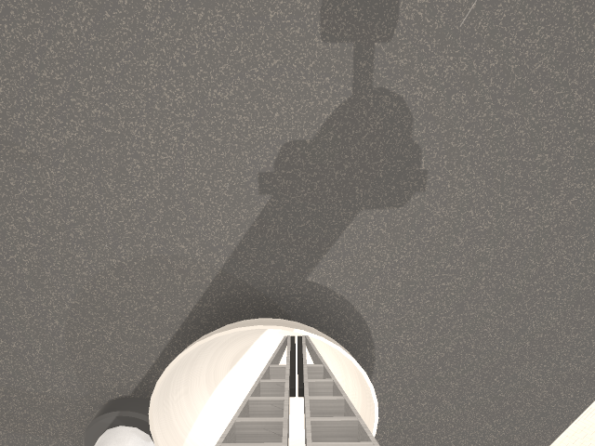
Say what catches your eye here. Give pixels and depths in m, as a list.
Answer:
- bowl (231, 373): 0.323 m

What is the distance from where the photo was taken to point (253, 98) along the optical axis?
25.3 cm

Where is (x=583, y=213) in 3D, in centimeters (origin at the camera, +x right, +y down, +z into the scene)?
(26.2, -0.9, 29.1)

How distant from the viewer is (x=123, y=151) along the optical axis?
26.1 cm

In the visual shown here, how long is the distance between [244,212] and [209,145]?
63mm

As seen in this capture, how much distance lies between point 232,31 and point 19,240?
0.838 ft

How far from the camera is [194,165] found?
266 millimetres

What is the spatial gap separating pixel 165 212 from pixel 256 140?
101mm

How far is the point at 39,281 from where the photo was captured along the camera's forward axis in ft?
0.953

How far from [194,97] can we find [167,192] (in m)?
0.082

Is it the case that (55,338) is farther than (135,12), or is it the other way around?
(55,338)

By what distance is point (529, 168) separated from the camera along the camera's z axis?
27.7 cm

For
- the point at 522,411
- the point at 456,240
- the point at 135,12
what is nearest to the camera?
the point at 135,12

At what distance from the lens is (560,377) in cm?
34.5

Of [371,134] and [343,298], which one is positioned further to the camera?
[343,298]

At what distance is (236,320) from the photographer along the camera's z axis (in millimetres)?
310

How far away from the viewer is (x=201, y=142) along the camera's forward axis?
0.261m

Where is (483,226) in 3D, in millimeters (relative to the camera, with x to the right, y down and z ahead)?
(171, 3, 291)
